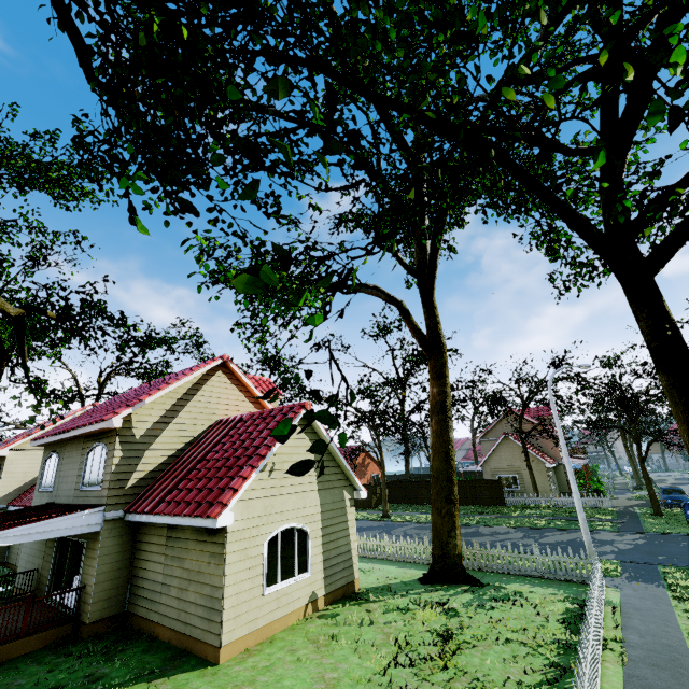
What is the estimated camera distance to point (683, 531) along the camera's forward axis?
19.2 meters

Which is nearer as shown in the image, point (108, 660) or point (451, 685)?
point (451, 685)

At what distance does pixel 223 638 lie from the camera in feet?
28.0

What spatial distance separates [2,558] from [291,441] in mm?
20806

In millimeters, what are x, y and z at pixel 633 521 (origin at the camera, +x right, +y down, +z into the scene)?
(18853, 11550, 22469)

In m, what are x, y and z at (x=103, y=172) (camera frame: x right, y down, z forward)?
(-10.84, -7.74, 15.52)

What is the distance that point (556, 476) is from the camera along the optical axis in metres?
36.6

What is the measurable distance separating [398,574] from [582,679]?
9346 mm

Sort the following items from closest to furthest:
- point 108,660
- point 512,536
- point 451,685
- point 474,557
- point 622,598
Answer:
point 451,685
point 108,660
point 622,598
point 474,557
point 512,536

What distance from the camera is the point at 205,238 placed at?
4195mm

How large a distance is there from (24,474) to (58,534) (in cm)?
1535

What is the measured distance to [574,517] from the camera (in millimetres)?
24766

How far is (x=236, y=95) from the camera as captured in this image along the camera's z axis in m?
2.84

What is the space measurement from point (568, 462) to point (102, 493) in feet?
61.7

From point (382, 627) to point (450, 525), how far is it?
4.97 meters

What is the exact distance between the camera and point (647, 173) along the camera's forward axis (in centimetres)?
443

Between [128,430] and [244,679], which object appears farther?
[128,430]

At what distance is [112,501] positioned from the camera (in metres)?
11.5

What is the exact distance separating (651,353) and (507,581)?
10448 mm

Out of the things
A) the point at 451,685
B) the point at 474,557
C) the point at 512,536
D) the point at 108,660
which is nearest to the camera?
the point at 451,685

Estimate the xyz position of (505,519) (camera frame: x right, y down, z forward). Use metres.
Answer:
(11.98, 13.02, 25.64)

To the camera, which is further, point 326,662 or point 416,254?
point 416,254

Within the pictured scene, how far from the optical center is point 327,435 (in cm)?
1311
